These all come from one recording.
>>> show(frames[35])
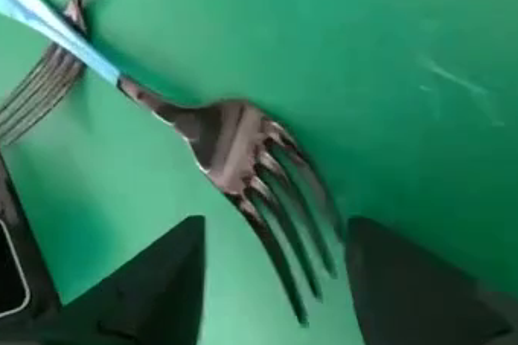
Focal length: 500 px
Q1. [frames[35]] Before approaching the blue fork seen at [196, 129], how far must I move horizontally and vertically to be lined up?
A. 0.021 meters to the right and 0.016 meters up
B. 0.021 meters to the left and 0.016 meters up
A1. B

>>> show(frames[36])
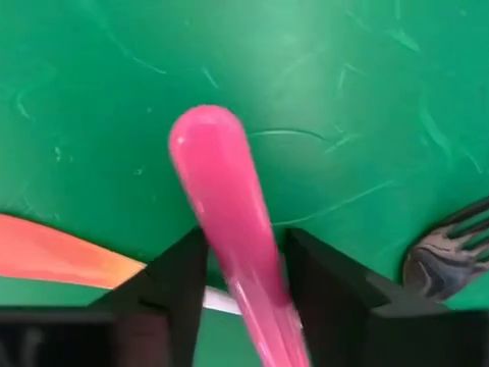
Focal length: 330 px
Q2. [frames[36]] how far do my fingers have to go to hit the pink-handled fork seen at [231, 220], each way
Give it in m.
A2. 0.007 meters to the left, 0.016 meters up and 0.017 meters back.

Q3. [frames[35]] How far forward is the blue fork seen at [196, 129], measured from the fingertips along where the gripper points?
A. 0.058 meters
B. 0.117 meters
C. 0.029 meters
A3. C

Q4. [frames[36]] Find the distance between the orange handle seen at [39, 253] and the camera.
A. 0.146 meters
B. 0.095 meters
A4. B

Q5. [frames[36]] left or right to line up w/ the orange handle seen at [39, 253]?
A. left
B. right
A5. A

